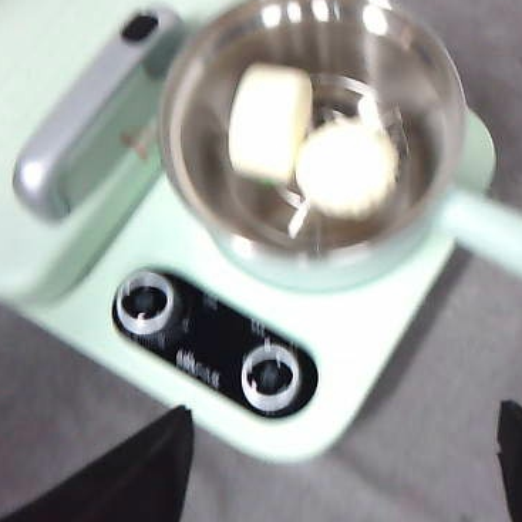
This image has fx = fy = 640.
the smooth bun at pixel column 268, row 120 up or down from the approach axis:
up
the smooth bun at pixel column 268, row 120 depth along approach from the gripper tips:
23.8cm
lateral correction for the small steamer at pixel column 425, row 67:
right 3.9cm
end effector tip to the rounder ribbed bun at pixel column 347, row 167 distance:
22.5cm
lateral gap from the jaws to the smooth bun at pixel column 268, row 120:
left 4.0cm
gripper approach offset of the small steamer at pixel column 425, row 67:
22.4cm
